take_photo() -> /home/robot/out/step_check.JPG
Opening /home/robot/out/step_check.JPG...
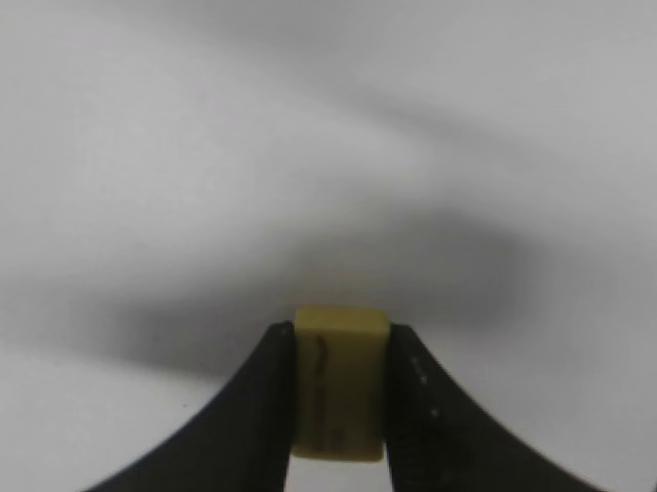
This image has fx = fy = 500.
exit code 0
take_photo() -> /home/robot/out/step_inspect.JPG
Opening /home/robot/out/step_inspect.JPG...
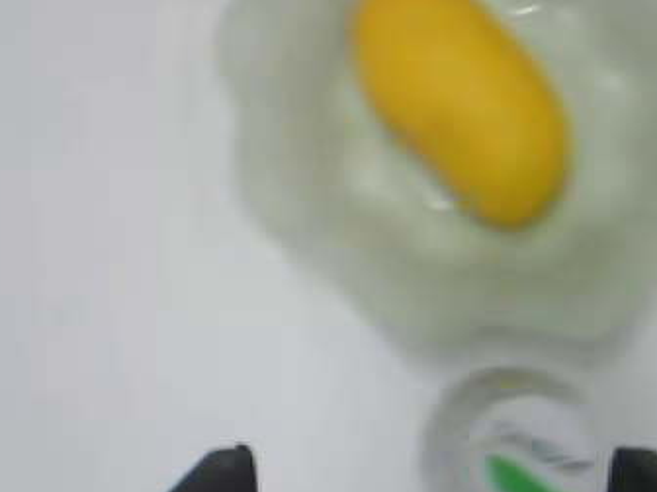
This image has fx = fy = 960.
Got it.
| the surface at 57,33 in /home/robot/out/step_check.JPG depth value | 4.0 inches |
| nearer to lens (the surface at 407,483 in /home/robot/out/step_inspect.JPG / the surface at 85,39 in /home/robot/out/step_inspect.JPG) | the surface at 407,483 in /home/robot/out/step_inspect.JPG |
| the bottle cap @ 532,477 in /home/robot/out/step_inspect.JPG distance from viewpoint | 15.0 inches |
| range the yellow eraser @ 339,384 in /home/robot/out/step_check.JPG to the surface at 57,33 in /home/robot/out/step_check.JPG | 3.6 inches |
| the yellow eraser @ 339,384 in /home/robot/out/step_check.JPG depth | 4.2 inches |
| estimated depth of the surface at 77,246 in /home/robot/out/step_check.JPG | 4.4 inches |
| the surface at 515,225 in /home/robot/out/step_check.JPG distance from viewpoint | 4.6 inches |
